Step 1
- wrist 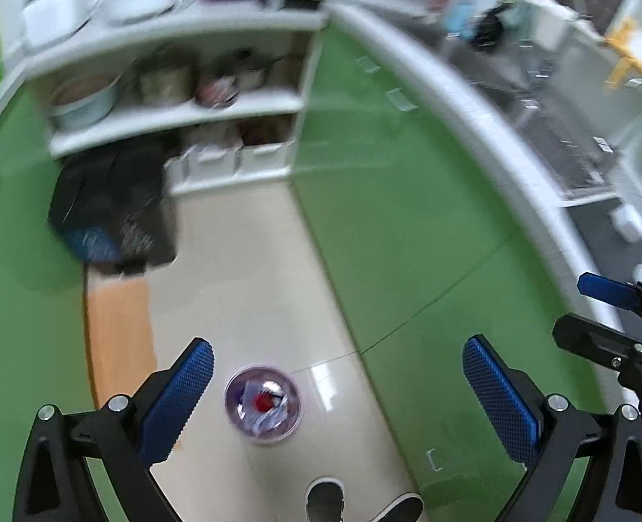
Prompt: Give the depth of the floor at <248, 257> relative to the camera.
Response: 110.2 centimetres

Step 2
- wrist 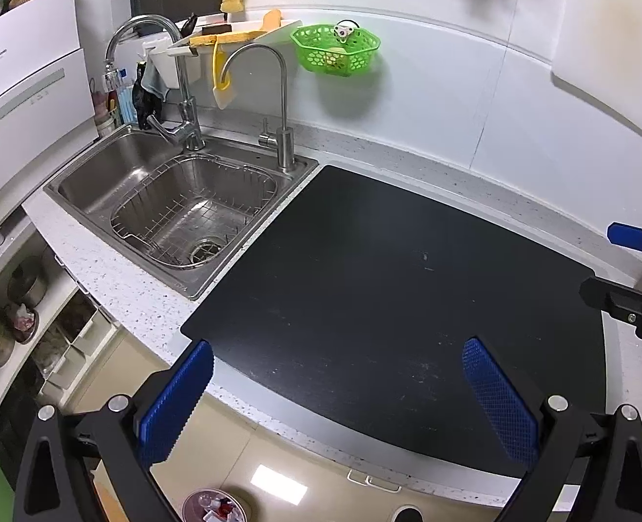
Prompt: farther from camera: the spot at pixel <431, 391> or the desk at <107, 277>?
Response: The desk at <107, 277>

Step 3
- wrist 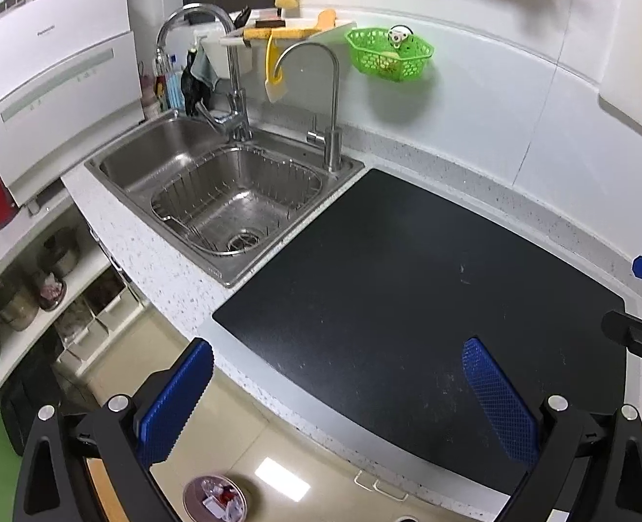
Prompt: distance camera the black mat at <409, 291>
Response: 41.2 centimetres

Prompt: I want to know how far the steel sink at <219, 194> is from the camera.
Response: 73.1 centimetres

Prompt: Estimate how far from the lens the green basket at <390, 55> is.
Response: 40.1 centimetres

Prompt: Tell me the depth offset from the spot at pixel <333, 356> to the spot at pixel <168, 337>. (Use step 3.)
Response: 86.9 centimetres

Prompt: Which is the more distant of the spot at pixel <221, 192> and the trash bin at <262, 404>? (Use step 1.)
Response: The spot at pixel <221, 192>

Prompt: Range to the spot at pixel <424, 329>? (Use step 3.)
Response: 37.4 centimetres

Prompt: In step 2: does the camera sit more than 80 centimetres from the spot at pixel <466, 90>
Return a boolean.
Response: False

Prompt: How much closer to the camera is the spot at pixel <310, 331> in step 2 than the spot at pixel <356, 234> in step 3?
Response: 11.3 centimetres

